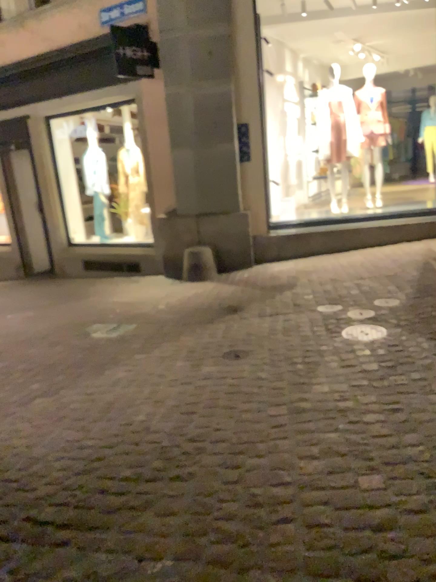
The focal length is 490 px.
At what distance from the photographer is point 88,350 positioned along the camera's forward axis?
400 cm

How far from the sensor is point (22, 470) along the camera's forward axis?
2.30 meters

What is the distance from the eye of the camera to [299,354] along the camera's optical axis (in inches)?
129

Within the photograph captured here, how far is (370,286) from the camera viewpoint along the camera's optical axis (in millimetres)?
4566

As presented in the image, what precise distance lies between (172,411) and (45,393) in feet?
3.31

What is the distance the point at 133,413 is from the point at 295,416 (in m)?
0.91

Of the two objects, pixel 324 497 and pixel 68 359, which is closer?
pixel 324 497

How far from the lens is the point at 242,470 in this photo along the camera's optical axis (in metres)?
2.08

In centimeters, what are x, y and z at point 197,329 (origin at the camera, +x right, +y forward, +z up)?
(-16, 413, -38)

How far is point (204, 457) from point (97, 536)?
1.94 feet

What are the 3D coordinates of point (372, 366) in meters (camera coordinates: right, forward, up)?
(0.93, 2.93, -0.49)

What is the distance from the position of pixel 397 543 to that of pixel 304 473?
48 cm

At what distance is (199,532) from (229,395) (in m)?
1.11

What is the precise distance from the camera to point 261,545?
64.7 inches

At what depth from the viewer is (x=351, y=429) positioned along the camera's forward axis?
227cm

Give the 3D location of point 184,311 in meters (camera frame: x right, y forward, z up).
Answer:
(-0.32, 4.74, -0.26)

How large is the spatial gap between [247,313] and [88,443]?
2158 mm

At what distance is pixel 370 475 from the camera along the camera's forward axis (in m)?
1.93

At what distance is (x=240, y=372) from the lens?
3.12 meters
